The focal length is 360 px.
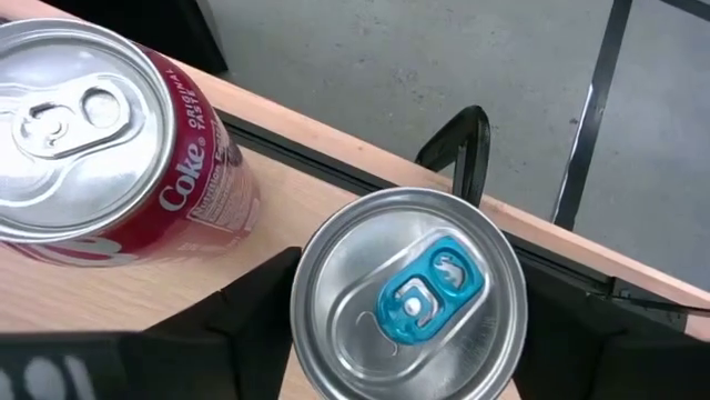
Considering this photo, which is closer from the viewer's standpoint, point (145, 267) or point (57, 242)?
point (57, 242)

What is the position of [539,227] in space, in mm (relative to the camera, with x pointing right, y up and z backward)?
(134, -19, -268)

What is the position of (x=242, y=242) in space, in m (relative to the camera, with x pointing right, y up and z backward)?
(-0.065, -0.022, -0.200)

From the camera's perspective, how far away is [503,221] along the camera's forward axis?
0.262 meters

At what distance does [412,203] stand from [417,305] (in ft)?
0.071

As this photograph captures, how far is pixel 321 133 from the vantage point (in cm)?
25.5

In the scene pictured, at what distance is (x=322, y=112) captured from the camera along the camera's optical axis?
109.5 centimetres

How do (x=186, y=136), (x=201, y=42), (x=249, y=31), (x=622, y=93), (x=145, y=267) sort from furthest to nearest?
1. (x=622, y=93)
2. (x=249, y=31)
3. (x=201, y=42)
4. (x=145, y=267)
5. (x=186, y=136)

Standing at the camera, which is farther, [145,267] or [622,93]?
[622,93]

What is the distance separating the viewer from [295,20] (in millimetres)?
1128

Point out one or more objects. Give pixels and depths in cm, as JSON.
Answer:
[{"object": "Coke can", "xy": [105, 145], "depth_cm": 8.6}, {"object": "blue can", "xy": [411, 299], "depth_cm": 7.6}]

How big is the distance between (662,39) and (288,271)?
171.9 cm

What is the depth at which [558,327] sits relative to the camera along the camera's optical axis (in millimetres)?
70

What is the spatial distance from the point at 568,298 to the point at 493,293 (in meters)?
0.015

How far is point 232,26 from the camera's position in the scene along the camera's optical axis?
1.104 m

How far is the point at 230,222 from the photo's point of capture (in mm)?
141

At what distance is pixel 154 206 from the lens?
0.092 metres

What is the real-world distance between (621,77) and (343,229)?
5.017ft
